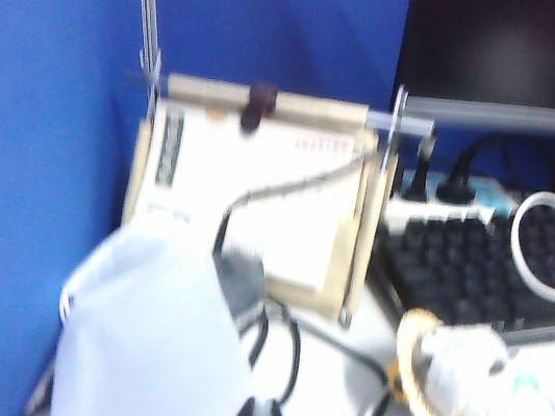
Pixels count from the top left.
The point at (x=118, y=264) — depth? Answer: Its depth is about 33.1 centimetres.
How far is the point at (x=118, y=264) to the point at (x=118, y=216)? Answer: ~10.5 centimetres
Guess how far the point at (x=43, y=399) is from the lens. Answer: It's about 27.7 centimetres away.
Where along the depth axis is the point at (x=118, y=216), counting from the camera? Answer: About 42.6 centimetres from the camera.
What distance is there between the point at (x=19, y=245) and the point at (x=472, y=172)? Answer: Looks like 46.9 centimetres.
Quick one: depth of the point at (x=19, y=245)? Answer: The point at (x=19, y=245) sits about 26.7 centimetres away.
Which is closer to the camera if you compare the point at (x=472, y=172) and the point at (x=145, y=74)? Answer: The closer one is the point at (x=145, y=74).
